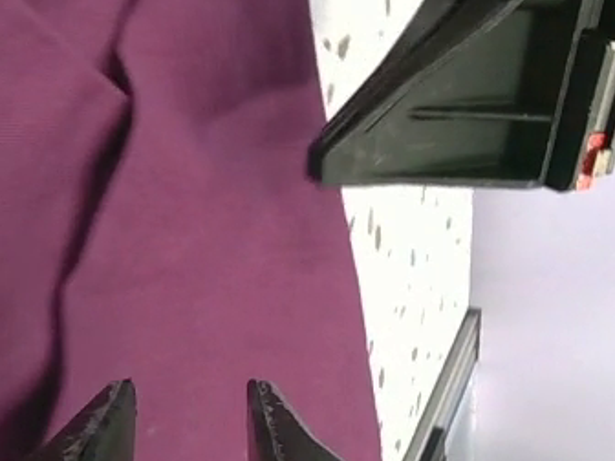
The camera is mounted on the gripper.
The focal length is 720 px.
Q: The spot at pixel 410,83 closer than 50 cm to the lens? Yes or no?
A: yes
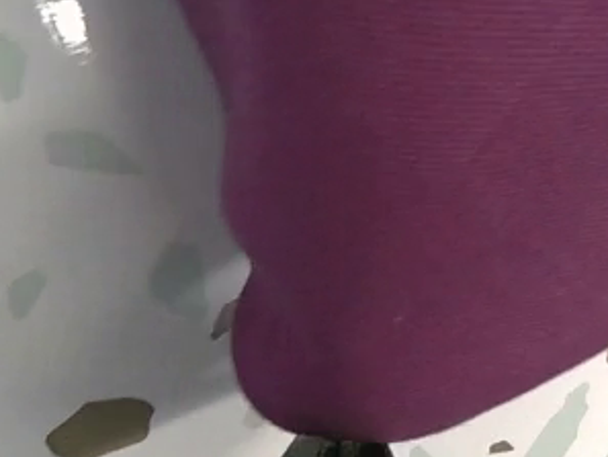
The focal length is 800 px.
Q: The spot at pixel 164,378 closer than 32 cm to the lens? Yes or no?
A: yes
